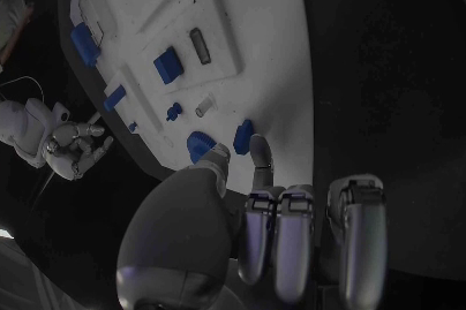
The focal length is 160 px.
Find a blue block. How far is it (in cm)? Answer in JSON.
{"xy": [168, 66], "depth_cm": 11.9}
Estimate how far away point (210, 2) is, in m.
0.078
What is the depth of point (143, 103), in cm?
21.2
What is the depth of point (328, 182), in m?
0.145
